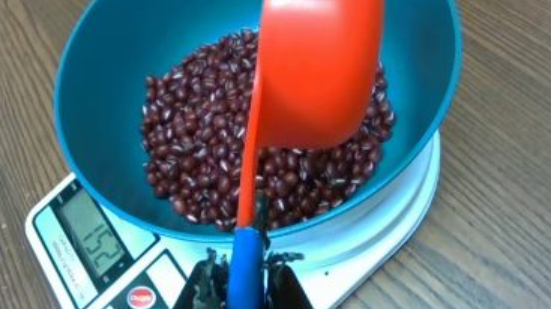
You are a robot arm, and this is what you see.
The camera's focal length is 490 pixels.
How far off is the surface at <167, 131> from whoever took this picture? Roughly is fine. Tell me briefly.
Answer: Maybe 24cm.
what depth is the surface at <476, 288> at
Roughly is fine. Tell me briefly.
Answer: Estimated at 24cm.
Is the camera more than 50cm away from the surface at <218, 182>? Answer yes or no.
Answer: no
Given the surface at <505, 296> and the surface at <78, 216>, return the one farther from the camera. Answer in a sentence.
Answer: The surface at <78, 216> is further.
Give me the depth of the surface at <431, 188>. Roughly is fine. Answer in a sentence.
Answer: The camera is 24cm from the surface at <431, 188>.
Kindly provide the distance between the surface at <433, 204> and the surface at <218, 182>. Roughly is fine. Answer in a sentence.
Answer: My estimate is 11cm.
